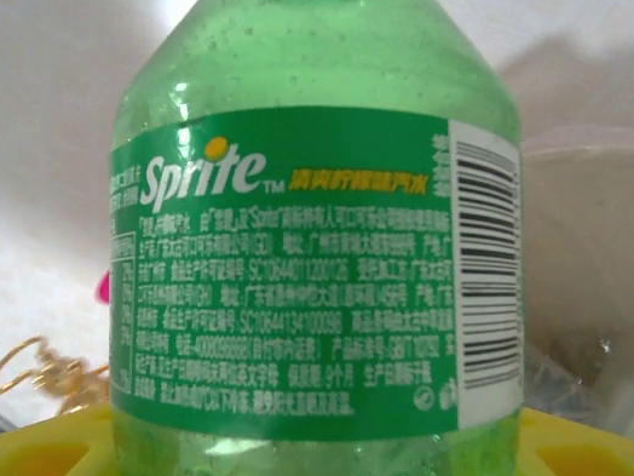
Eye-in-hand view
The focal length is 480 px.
Distance from camera to the point at x=598, y=219: does it exceed 14 centimetres? (yes/no)
yes
Of the point at x=50, y=273 and the point at x=557, y=445, which lies nearer to the camera? Use a full sentence.
Out of the point at x=50, y=273 and the point at x=557, y=445, closest to the camera is the point at x=557, y=445.
Depth reading at the point at x=140, y=131? Round it. Use a full sentence.
By my estimate, the point at x=140, y=131 is 7 centimetres from the camera.
Report the depth value at the point at x=568, y=248. Round it. Use a full sentence.
The camera is separated from the point at x=568, y=248 by 30 centimetres.
What is the distance between the camera and the point at x=5, y=139? Round it. Tell me briefly.
The point at x=5, y=139 sits 40 centimetres from the camera.
Range to the point at x=94, y=148? Round it. Use a full sentence.
The picture puts the point at x=94, y=148 at a depth of 39 centimetres.
Between the point at x=140, y=131 and the point at x=5, y=139, how far is it? Round it. Use a full sentence.
The distance from the point at x=5, y=139 to the point at x=140, y=131 is 41 centimetres.
